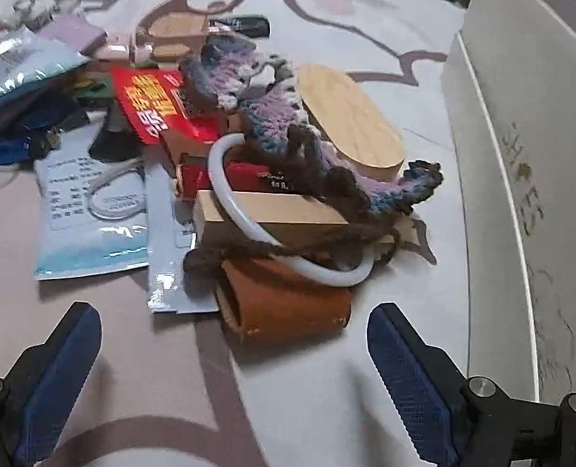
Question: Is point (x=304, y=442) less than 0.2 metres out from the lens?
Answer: yes

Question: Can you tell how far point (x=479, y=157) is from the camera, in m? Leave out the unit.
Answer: 0.193

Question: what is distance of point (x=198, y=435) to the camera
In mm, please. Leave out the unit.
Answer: 116

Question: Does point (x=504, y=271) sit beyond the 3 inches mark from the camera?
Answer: yes

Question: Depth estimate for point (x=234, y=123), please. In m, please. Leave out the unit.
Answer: 0.176

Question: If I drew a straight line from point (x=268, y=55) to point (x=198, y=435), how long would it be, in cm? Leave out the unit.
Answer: 18.7

